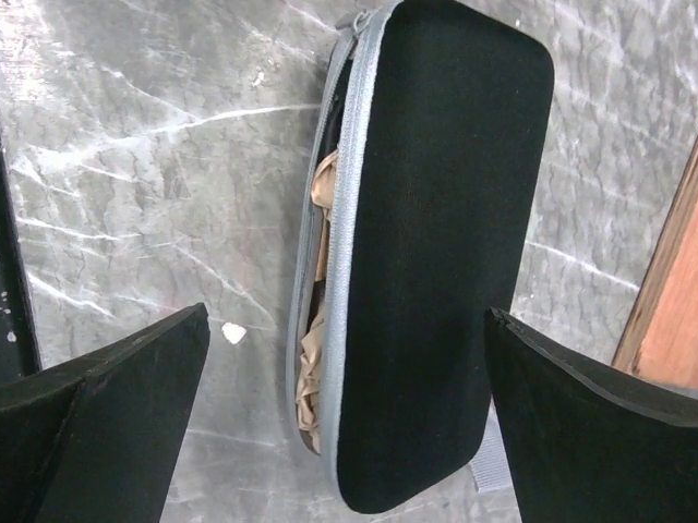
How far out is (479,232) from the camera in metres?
0.161

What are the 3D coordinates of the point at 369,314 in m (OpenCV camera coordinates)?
(0.006, 0.016, 0.146)

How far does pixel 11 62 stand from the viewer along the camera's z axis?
16.0cm

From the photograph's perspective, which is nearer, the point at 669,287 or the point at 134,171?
the point at 134,171

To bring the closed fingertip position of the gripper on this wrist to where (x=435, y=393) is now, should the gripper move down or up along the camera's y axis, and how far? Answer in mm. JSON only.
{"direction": "down", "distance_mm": 28}

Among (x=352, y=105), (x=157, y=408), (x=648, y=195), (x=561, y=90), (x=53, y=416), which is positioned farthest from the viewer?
(x=648, y=195)

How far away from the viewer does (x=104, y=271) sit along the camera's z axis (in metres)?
0.183

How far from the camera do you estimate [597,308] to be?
25.5 centimetres

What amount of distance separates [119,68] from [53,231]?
0.064 m

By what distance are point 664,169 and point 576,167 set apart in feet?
0.193

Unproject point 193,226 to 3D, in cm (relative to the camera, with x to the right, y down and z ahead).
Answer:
(-6.1, -1.4, 18.8)

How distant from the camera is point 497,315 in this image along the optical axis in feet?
0.442

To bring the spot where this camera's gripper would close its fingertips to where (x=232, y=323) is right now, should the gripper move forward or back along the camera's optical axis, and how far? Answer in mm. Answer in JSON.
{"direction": "forward", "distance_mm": 51}

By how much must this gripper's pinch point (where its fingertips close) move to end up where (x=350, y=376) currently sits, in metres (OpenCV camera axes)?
(0.003, 0.018, 0.000)

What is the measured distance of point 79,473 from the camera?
84 millimetres

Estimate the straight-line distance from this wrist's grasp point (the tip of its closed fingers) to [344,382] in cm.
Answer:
2.0

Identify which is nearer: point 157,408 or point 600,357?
point 157,408

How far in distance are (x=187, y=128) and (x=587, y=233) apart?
0.653 feet

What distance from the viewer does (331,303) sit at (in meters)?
0.145

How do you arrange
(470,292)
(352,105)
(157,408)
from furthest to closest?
(470,292), (352,105), (157,408)

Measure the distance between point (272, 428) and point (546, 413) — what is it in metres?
0.149

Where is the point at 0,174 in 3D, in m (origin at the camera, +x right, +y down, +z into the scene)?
(-0.122, -0.030, 0.167)

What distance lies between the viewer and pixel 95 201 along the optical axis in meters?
0.177

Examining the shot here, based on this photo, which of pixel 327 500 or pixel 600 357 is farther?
pixel 600 357

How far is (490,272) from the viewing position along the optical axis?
6.60 inches

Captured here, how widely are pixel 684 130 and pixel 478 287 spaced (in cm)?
17.5

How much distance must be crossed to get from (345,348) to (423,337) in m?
0.027
